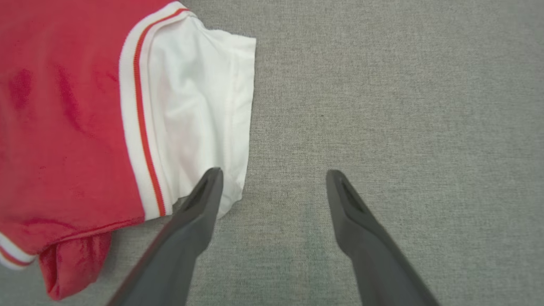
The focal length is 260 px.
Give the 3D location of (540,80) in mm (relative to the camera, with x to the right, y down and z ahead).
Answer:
(210, -57, 198)

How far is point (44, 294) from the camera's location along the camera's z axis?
5.77 inches

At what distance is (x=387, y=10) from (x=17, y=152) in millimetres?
268

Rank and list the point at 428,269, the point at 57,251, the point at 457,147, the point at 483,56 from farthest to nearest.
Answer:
the point at 483,56
the point at 457,147
the point at 428,269
the point at 57,251

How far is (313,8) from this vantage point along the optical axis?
0.684 ft

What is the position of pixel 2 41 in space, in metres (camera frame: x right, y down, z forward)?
(-0.166, -0.068, 0.145)

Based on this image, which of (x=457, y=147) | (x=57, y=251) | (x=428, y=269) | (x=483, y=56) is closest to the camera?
(x=57, y=251)

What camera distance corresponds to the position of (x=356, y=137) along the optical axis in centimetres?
17.5

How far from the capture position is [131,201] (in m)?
0.130

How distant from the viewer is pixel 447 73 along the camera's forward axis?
7.61 inches

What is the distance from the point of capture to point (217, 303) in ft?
0.485

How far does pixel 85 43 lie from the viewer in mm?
148

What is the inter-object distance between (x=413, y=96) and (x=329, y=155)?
77 millimetres

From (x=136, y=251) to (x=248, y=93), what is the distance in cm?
12.0

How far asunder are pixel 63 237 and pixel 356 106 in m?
0.187

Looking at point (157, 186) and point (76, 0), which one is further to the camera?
point (76, 0)

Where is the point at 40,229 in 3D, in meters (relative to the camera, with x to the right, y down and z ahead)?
(-0.114, 0.038, 0.121)

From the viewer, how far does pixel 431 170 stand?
0.171 m

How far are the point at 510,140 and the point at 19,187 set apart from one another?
301mm

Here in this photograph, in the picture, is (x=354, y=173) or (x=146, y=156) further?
(x=354, y=173)

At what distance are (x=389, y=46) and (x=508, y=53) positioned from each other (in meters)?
0.100

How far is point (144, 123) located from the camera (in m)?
0.138

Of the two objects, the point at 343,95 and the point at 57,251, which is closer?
the point at 57,251
